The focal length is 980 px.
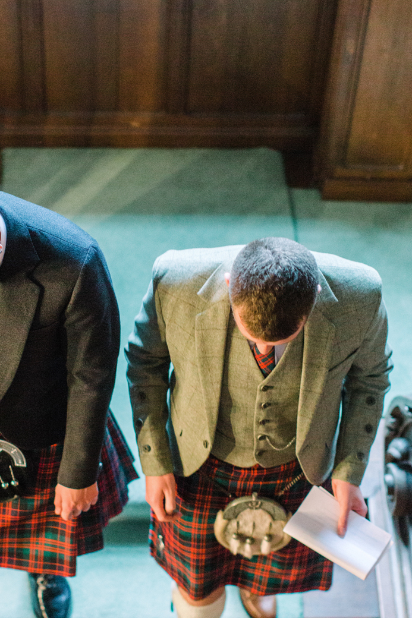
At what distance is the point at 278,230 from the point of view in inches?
159

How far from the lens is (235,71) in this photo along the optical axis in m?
4.22

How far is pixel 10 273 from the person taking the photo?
191 cm

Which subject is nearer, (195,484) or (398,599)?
(195,484)

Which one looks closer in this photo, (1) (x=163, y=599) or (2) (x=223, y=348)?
(2) (x=223, y=348)

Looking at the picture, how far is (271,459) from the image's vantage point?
2308mm

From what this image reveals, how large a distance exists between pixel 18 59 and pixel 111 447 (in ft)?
7.10

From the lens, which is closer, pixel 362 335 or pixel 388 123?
pixel 362 335

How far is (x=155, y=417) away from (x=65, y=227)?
20.1 inches

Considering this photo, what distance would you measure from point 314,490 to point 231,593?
0.91 metres

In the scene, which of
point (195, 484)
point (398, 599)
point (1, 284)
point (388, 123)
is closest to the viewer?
point (1, 284)

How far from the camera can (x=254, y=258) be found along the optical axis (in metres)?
1.82

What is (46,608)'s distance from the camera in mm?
2931

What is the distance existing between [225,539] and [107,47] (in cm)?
243

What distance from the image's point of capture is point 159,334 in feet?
7.16

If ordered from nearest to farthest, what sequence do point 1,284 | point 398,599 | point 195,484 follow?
1. point 1,284
2. point 195,484
3. point 398,599

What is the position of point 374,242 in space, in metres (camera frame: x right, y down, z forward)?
(0.69, -0.27, 4.05)

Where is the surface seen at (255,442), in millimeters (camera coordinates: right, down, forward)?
(114, 310, 2261)

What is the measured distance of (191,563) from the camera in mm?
2464

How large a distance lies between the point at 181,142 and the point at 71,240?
2483 mm

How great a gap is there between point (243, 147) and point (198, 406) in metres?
2.43

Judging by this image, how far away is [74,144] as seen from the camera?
4333mm

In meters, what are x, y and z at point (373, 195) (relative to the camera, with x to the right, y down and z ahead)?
(0.71, -0.48, 4.21)
